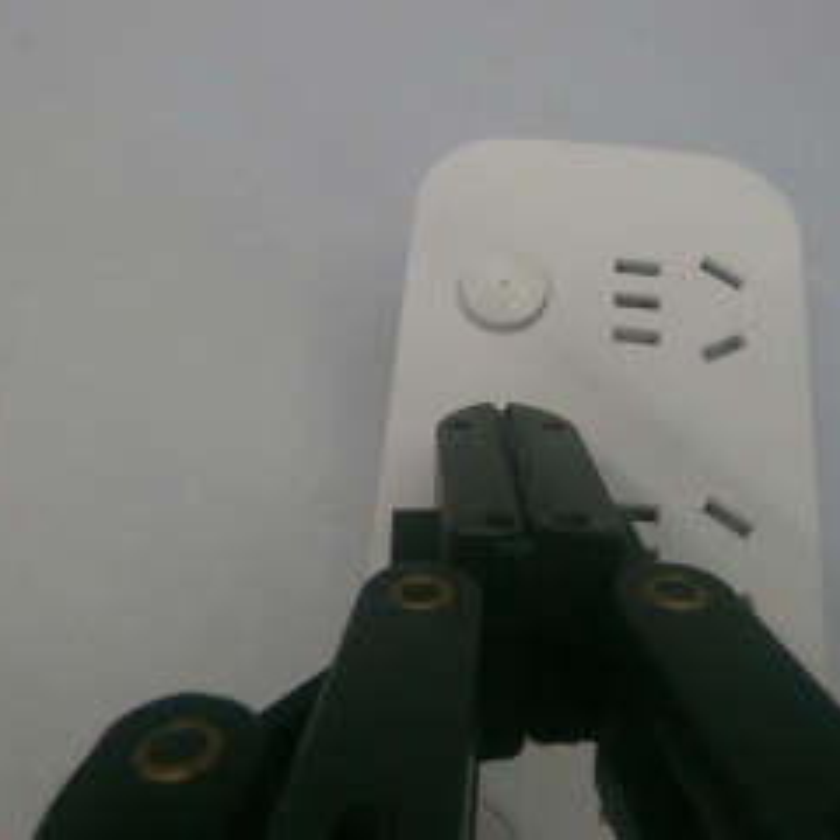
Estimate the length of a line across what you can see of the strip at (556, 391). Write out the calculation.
Actual span ~ 6.5 cm
Endpoints: (393, 370), (809, 424)
Apparent span = sqrt((809 - 393)**2 + (424 - 370)**2) = 419 px
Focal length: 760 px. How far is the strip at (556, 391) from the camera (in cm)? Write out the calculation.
Depth = focal length * actual span / apparent span = 760 * 6.5 / 419 = 11.8 cm
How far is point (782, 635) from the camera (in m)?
0.106
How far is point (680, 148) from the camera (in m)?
0.171
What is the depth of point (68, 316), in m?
0.157
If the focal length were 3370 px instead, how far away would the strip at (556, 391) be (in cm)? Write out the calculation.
Depth = focal length * actual span / apparent span = 3370 * 6.5 / 419 = 52.3 cm
